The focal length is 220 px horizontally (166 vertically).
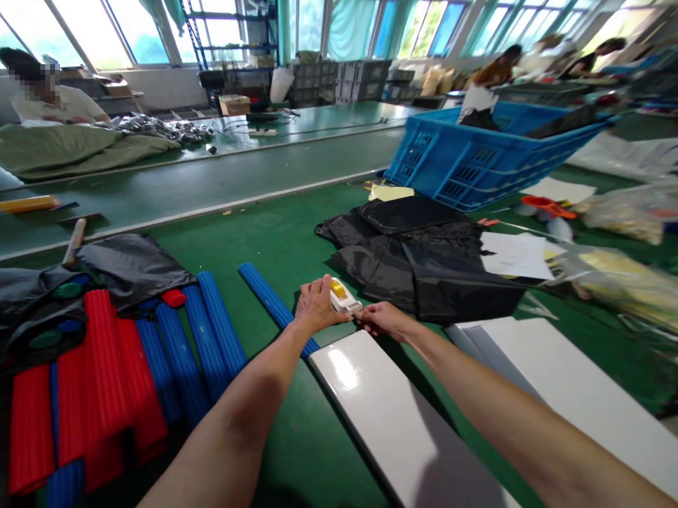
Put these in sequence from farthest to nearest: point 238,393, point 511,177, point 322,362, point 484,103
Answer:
point 484,103 → point 511,177 → point 322,362 → point 238,393

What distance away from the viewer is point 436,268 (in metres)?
0.571

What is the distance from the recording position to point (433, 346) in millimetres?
383

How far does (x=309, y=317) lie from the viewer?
0.418m

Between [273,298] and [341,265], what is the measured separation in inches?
8.05

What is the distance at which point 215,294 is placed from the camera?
18.01 inches

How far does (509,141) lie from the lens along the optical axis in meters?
0.693

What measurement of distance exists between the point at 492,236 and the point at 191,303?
2.899ft

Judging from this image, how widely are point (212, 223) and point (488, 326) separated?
2.556 ft

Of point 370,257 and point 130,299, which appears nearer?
point 130,299

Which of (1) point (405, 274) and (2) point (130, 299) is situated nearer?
(2) point (130, 299)

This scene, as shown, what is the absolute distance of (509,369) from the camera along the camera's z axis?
17.17 inches

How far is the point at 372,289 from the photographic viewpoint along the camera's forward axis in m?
0.545

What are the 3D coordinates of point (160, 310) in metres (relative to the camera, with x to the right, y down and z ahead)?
(-0.385, 0.165, 0.400)

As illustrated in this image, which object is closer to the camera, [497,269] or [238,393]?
[238,393]

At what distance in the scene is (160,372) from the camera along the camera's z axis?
1.070 ft

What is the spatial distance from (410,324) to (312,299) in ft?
0.587

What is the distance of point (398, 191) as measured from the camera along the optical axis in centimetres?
96.0

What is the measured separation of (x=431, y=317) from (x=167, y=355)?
0.545 meters

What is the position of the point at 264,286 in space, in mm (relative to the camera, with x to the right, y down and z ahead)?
(-180, 105, 497)

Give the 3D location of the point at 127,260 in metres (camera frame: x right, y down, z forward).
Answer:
(-0.530, 0.022, 0.440)

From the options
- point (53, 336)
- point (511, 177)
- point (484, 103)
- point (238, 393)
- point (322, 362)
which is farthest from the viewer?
point (484, 103)

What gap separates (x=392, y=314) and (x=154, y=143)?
1.545 metres
